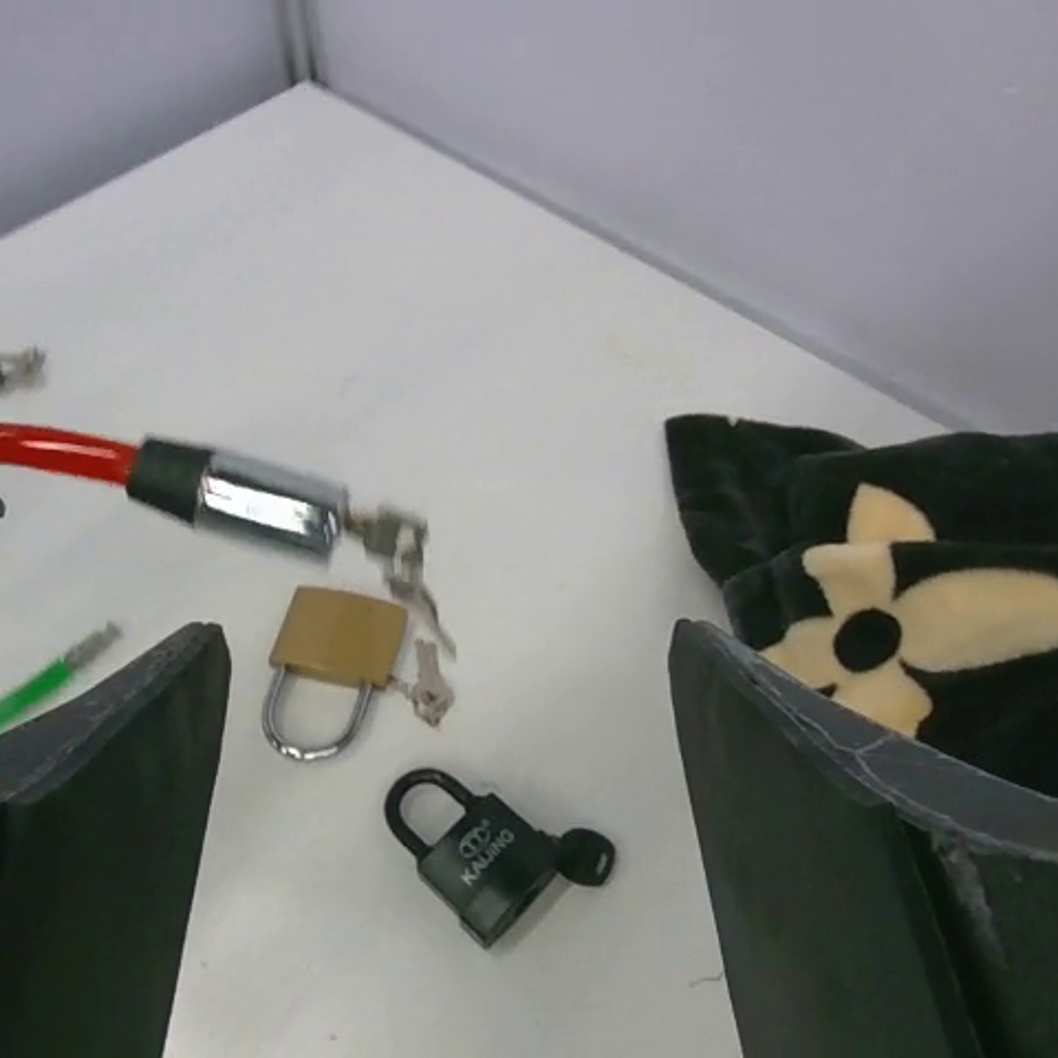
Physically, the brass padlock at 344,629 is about 9.5 cm in length.
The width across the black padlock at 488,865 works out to 5.1 cm.
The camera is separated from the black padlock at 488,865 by 44.3 cm.
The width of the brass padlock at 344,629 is 6.1 cm.
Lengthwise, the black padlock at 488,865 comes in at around 9.1 cm.
